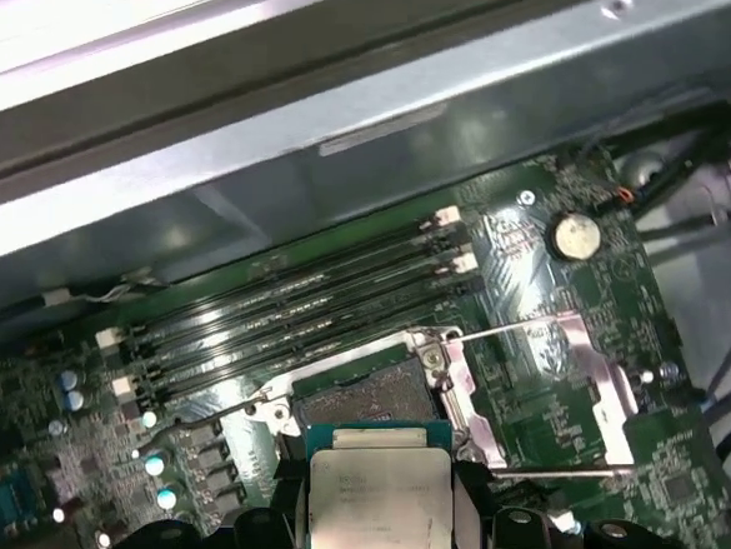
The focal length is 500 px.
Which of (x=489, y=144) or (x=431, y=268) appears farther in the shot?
(x=431, y=268)

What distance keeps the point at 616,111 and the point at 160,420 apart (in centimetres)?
22.5

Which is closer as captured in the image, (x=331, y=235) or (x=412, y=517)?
(x=412, y=517)

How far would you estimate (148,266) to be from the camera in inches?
7.49

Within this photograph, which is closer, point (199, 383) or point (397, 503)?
point (397, 503)

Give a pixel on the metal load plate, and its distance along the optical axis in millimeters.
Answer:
(566, 384), 224 millimeters

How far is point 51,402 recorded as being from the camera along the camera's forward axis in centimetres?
21.1

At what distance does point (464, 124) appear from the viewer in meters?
0.133

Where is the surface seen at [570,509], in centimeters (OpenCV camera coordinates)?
(9.2, 10.6, 22.1)

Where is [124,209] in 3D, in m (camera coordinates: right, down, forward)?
(-0.034, -0.009, 0.069)

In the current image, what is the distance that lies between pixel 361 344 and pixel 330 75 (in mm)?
158

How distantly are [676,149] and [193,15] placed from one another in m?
0.245

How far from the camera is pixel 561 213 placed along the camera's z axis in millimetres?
224

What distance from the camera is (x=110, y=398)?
0.212 m

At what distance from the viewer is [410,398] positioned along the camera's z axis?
215 mm

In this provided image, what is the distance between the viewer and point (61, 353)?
0.212 meters

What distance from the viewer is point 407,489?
147 millimetres

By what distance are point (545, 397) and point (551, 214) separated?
3.24 inches
